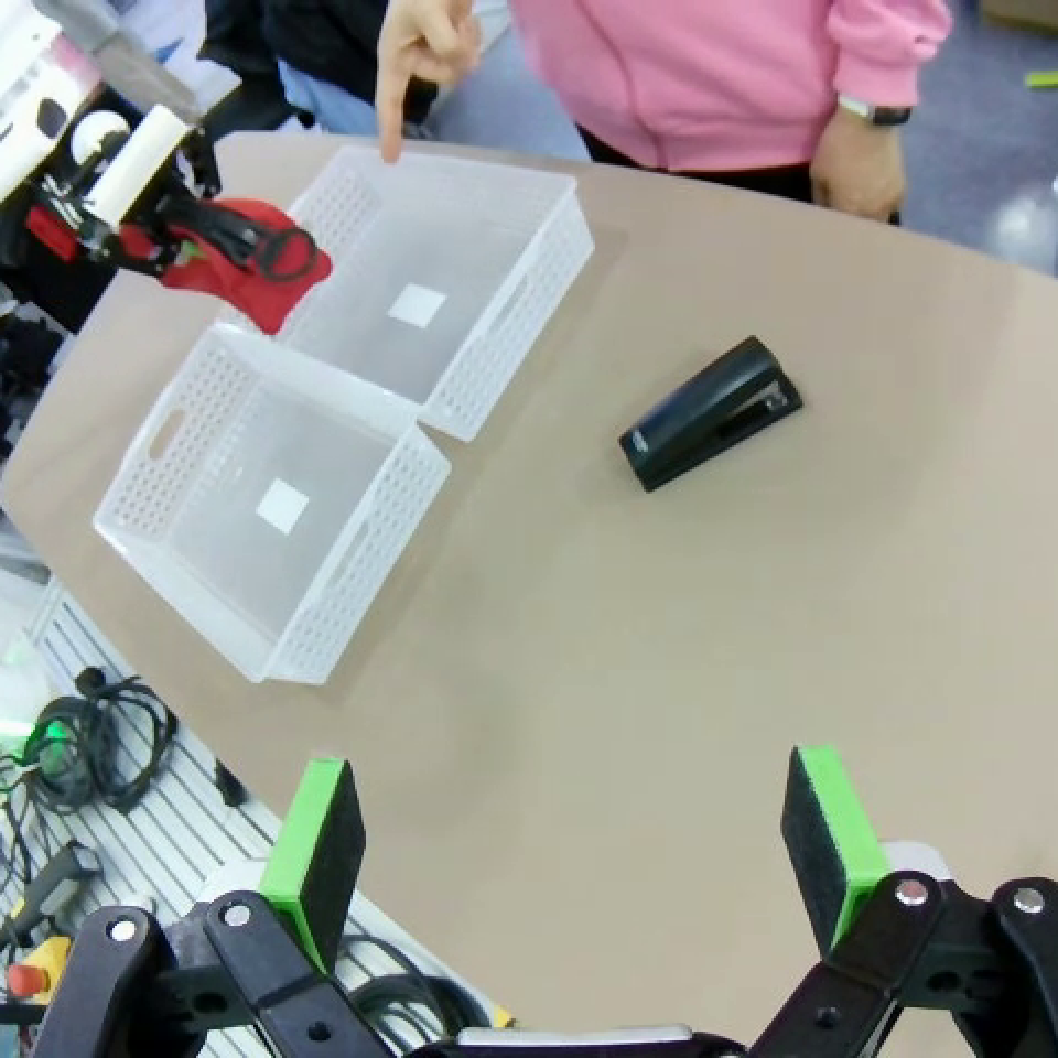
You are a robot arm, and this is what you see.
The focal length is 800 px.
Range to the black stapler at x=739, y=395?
Close to 47.4 centimeters.
